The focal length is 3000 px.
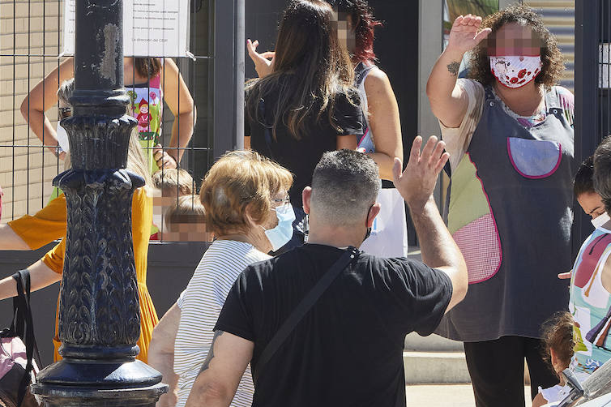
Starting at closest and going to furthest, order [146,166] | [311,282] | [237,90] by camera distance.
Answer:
[311,282], [146,166], [237,90]

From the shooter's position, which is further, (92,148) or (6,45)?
(6,45)

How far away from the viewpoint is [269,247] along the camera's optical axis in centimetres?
933

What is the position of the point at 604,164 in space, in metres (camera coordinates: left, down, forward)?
(-0.95, -0.12, 9.54)

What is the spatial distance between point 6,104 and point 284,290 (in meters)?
6.41

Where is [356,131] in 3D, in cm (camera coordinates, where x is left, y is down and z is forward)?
(-20, -28, 1186)

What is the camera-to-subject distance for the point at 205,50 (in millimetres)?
13833

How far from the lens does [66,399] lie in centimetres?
815

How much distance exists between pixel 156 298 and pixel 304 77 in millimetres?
1680

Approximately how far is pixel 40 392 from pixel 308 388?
33.6 inches

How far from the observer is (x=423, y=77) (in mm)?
18398

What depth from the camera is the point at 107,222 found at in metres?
8.32

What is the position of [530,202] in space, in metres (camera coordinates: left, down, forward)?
(-0.94, -0.01, 12.55)

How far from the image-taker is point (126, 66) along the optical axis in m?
12.8

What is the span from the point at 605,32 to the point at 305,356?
5.38m

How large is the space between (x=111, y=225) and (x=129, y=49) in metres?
4.48

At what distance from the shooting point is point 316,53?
11.7 metres

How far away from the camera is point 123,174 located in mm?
8364

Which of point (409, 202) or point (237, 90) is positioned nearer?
point (409, 202)

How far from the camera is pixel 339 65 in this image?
38.7 ft

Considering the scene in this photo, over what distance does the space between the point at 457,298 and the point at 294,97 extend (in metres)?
3.33

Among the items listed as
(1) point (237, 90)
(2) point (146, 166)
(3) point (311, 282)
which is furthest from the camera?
(1) point (237, 90)

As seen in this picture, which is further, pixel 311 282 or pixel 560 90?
pixel 560 90
